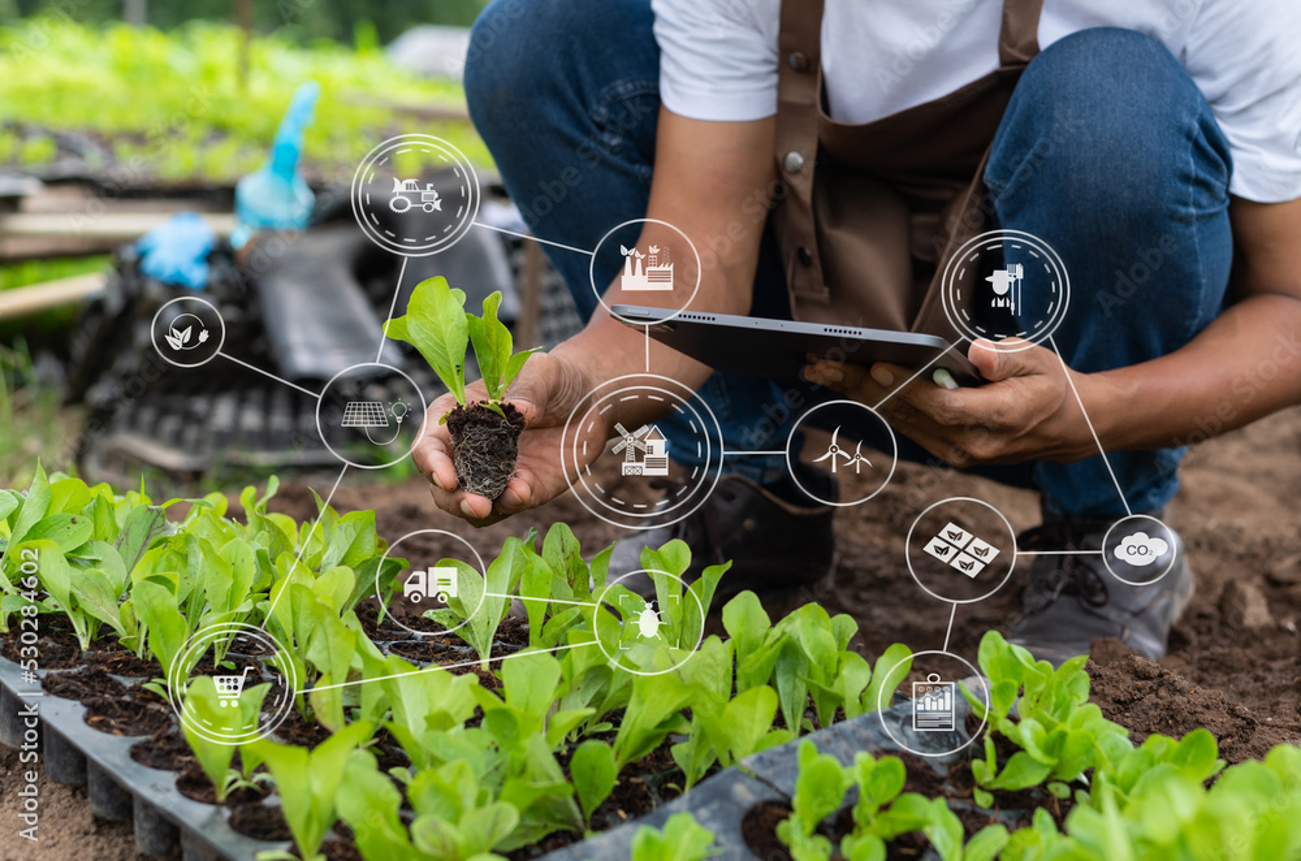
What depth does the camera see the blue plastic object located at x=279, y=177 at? Around 211.7 centimeters.
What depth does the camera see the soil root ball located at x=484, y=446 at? Around 106.0 centimeters.
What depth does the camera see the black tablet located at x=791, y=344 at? Around 103.8 centimeters.
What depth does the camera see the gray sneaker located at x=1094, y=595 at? Around 133.1 centimeters.
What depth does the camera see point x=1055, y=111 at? Around 119.9 centimeters.
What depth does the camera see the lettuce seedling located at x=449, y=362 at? Around 104.3 centimeters.
